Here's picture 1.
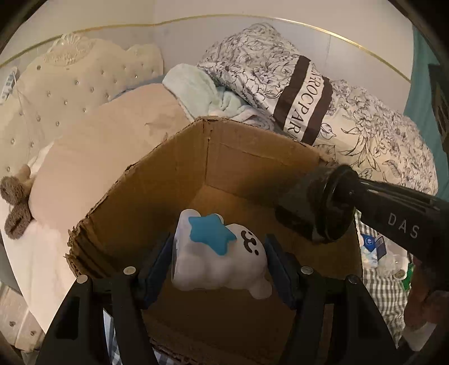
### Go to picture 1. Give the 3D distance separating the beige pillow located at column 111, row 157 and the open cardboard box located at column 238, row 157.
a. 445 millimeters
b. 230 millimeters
b

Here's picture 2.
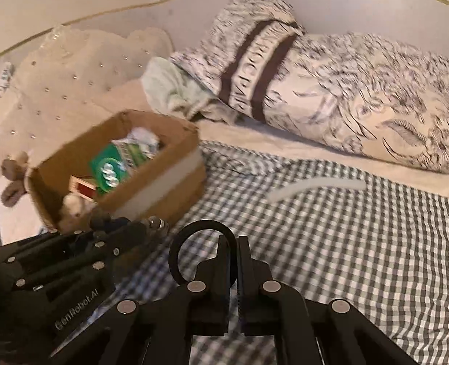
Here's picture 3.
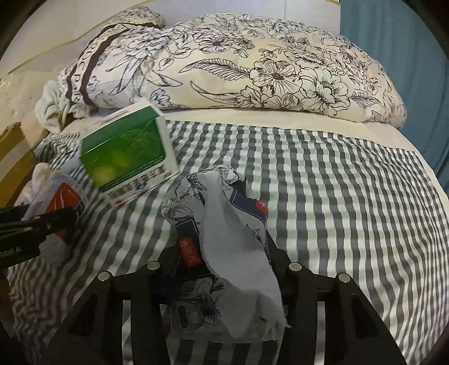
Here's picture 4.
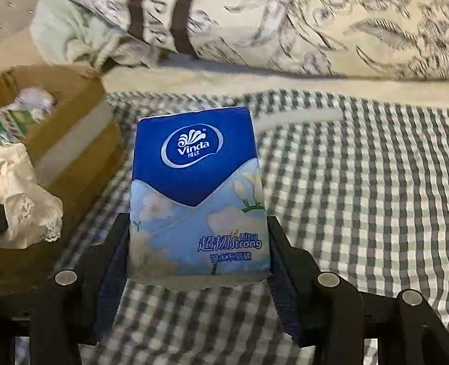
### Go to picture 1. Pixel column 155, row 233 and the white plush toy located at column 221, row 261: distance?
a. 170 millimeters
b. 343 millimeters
a

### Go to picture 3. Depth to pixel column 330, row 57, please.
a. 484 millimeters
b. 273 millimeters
b

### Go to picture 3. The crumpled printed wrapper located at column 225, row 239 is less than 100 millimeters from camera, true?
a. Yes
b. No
a

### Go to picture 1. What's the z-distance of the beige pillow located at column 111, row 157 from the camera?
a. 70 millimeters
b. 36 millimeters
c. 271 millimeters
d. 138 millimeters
c

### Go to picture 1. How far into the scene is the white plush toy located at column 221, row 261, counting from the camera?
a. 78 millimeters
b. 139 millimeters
a

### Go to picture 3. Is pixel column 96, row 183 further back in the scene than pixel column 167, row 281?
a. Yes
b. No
a

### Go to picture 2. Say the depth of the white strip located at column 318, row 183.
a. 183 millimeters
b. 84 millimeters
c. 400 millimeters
c

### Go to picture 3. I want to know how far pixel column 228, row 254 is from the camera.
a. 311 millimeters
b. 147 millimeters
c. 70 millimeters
c

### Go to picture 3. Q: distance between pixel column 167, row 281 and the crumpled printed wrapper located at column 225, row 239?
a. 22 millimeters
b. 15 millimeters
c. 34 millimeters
c

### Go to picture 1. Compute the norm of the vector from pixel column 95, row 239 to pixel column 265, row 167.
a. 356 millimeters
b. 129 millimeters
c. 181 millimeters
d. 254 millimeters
d

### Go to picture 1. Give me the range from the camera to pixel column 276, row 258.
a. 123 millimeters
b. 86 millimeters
b

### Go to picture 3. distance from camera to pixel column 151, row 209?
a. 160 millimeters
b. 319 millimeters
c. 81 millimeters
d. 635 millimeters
a

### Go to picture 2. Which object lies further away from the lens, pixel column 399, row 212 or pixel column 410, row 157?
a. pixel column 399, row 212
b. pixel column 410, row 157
b

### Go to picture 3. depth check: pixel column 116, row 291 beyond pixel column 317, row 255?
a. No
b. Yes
a

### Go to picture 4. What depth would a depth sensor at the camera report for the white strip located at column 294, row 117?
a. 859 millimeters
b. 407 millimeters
b

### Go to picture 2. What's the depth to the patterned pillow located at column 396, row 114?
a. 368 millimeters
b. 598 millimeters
a

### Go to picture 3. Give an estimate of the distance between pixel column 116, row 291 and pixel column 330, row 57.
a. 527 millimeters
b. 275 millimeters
a

